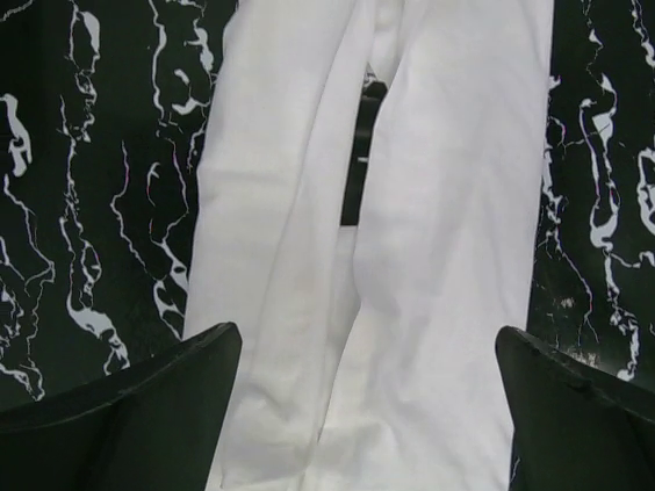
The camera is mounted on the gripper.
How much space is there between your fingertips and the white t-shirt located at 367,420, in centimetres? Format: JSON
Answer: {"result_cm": 16.3}
